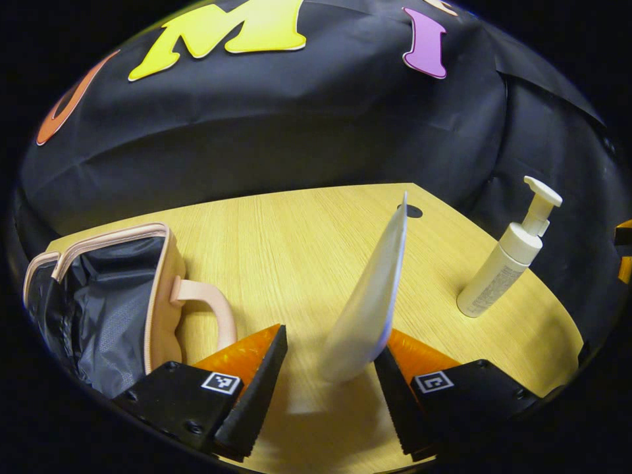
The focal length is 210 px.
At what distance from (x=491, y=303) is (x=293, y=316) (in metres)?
0.226

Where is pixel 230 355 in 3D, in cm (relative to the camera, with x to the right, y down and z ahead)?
(-4.9, 7.4, 9.2)

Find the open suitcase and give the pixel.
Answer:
(109, 296)

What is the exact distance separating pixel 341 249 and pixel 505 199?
2.042 ft

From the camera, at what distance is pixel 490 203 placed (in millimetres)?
520

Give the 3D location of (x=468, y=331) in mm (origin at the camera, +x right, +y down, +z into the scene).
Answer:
(179, 129, 175)

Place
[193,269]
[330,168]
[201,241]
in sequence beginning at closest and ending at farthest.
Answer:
[193,269] → [201,241] → [330,168]

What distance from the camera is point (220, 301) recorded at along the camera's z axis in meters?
0.150

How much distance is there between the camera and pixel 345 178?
439mm

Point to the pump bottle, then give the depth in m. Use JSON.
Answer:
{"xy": [507, 253], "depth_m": 0.130}

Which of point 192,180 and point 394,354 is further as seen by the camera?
point 192,180

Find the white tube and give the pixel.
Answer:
[369,303]

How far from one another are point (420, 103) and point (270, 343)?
0.544 m

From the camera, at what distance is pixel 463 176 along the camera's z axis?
0.519m

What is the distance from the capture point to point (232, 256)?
0.884 ft

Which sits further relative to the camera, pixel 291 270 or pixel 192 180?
pixel 192 180

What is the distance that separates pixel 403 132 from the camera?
38.7 cm

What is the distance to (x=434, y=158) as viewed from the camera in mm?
453

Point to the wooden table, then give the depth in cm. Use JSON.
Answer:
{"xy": [280, 237], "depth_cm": 30.7}

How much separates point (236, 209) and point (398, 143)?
38.2 centimetres

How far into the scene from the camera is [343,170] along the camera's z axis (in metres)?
0.425
